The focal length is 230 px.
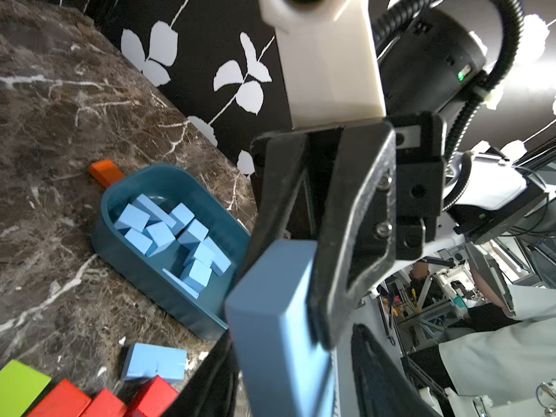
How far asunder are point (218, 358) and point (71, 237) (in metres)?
0.299

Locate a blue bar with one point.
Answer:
(278, 346)

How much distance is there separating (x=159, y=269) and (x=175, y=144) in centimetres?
32.8

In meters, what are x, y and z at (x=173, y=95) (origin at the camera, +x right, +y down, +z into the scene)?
(-0.284, -0.290, 0.655)

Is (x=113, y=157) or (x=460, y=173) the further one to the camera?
(x=113, y=157)

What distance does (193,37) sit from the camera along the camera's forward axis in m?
0.583

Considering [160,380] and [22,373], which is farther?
[160,380]

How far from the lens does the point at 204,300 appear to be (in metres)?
0.360

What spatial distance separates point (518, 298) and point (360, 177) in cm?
105.9

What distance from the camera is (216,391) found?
0.227 feet

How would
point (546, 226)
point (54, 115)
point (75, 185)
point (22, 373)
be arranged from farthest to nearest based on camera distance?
point (546, 226) → point (54, 115) → point (75, 185) → point (22, 373)

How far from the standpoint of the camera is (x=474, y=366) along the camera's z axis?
2.766 ft

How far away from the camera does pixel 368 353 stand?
7.5cm

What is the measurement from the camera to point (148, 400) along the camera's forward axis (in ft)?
0.753

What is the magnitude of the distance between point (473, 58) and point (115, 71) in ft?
2.003

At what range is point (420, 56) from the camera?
131 millimetres

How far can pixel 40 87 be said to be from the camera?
1.172 feet

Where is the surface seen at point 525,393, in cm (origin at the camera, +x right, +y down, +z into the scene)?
(82.7, 57.7, 74.1)
